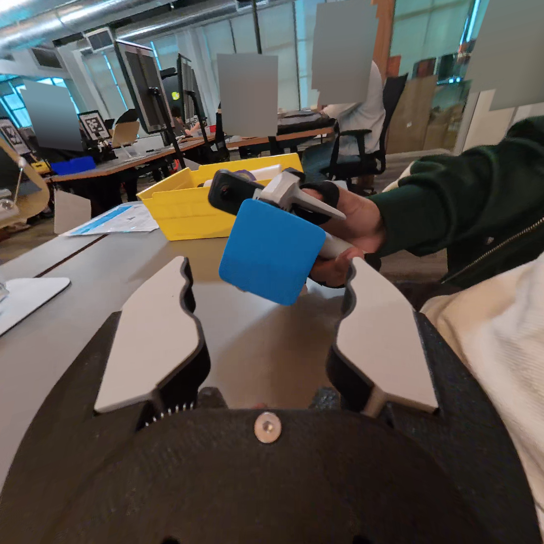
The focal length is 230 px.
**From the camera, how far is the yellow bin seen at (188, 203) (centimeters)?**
41 cm.

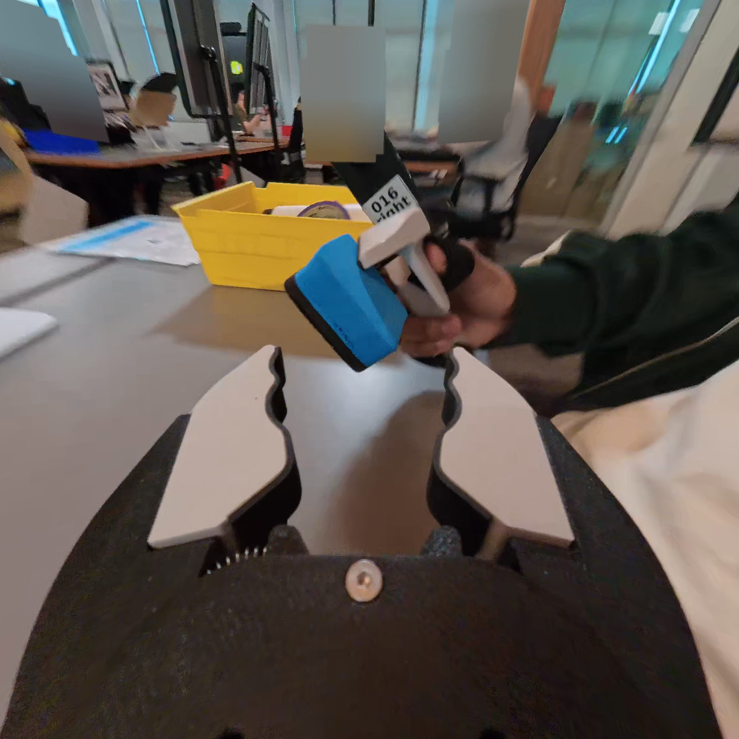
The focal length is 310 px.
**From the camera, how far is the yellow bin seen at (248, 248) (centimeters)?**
39 cm.

